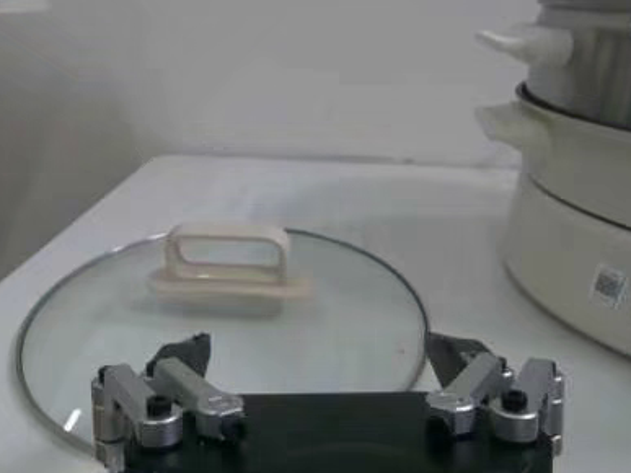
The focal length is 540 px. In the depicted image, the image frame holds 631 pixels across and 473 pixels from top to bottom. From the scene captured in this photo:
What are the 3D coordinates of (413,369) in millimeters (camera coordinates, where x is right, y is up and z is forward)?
(62, -84, 348)

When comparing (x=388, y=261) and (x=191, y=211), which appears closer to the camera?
(x=388, y=261)

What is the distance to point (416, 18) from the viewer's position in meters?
0.674

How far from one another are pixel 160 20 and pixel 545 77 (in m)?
0.530

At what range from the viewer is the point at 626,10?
0.304 metres

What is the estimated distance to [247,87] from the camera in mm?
732

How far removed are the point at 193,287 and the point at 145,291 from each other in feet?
0.198

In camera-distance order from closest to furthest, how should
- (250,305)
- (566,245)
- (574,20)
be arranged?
(574,20) → (566,245) → (250,305)

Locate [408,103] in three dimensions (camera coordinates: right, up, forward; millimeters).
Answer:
(123, 177, 718)

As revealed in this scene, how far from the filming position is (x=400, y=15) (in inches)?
26.53

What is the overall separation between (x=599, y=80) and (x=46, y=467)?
37.6 centimetres

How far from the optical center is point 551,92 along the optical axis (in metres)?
0.367

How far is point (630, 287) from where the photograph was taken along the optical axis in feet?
1.101

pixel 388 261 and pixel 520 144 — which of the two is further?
pixel 388 261

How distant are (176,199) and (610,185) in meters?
0.443

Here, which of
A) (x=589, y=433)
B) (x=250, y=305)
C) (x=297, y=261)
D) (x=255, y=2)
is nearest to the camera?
(x=589, y=433)

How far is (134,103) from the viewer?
0.759 meters

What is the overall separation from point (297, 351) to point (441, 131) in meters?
0.463

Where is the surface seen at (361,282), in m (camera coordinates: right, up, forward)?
(0.036, -0.038, 0.444)

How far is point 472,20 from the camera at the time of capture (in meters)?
0.667

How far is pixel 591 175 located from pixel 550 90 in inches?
2.58

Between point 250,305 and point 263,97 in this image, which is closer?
point 250,305

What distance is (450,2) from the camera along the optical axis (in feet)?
2.171
